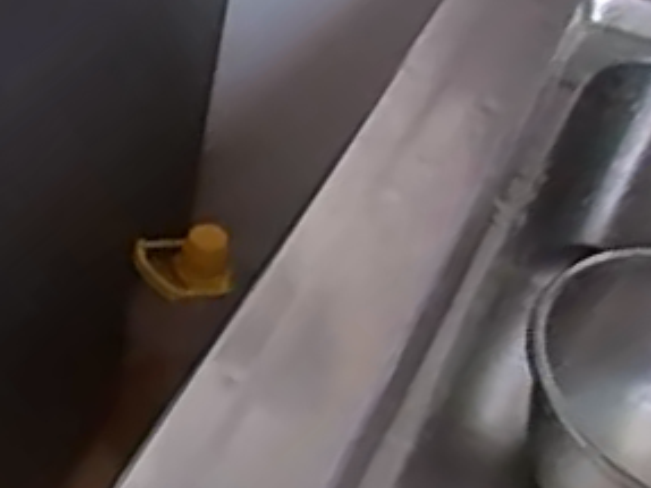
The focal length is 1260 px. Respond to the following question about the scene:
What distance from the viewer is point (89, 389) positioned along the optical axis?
145.7 cm

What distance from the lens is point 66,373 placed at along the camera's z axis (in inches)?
57.36

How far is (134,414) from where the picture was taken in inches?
56.97

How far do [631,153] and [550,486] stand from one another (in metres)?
0.286

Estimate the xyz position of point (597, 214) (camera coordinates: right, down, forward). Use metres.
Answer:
(0.204, -0.020, 1.038)

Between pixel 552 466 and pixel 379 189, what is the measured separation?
215mm

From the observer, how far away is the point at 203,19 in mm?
1360

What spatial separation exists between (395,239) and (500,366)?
0.248 meters

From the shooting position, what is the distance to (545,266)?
98.8cm

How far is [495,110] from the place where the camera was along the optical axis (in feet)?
2.723

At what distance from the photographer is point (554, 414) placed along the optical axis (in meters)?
0.785

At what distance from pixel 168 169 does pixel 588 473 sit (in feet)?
2.439

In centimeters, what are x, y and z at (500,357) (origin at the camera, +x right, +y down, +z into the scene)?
(11.9, 8.1, 92.3)

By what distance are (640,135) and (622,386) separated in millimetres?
180

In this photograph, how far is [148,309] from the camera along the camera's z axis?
4.721 ft

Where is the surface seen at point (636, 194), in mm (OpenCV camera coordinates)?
(234, -36, 1052)

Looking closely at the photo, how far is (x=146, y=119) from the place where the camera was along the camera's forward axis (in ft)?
4.574
